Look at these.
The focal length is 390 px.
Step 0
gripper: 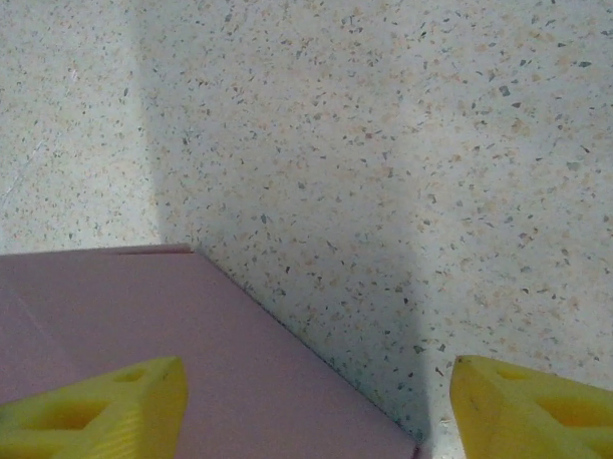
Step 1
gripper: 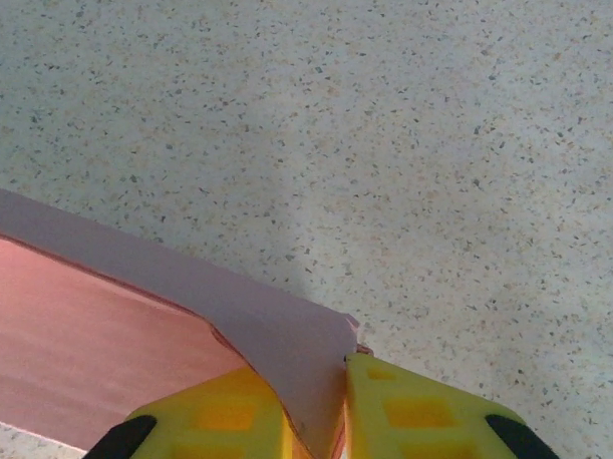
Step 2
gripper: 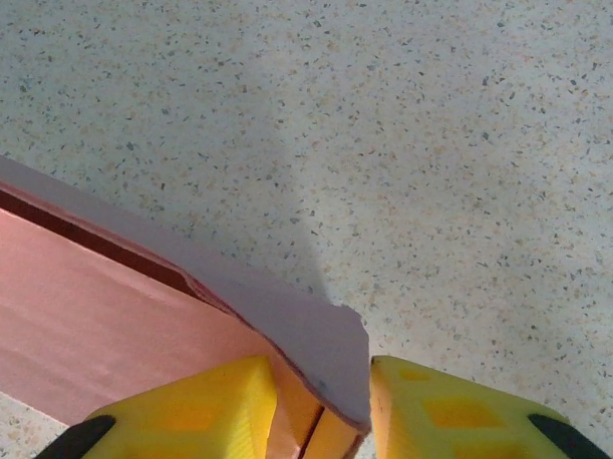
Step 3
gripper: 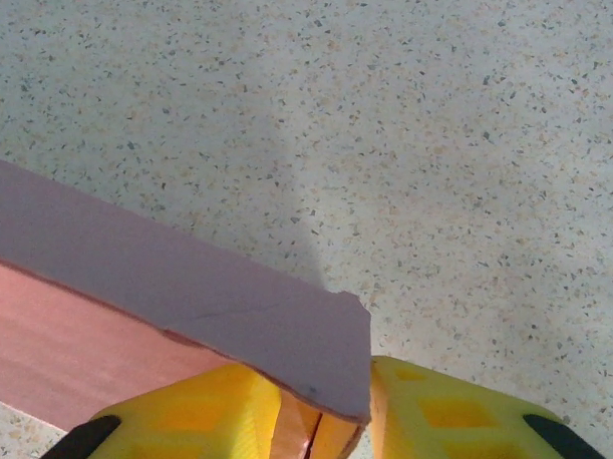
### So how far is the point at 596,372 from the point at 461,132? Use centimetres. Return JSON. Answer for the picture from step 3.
{"answer_cm": 13.5}

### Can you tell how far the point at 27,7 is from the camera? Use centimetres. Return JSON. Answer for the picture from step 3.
{"answer_cm": 22.8}

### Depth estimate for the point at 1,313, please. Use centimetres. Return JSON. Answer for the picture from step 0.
{"answer_cm": 11.0}

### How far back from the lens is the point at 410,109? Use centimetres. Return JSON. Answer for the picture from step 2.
{"answer_cm": 21.0}

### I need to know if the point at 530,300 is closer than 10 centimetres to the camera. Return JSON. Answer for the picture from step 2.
{"answer": false}

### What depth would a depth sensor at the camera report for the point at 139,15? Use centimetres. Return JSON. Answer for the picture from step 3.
{"answer_cm": 22.5}

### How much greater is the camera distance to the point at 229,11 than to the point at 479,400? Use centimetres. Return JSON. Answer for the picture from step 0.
{"answer_cm": 14.4}

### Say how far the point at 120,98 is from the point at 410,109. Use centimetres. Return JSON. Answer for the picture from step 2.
{"answer_cm": 15.9}

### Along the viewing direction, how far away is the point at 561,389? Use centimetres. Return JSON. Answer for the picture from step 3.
{"answer_cm": 18.4}

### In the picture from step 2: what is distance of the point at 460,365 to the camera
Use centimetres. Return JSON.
{"answer_cm": 18.7}

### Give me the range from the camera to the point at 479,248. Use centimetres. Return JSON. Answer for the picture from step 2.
{"answer_cm": 19.6}

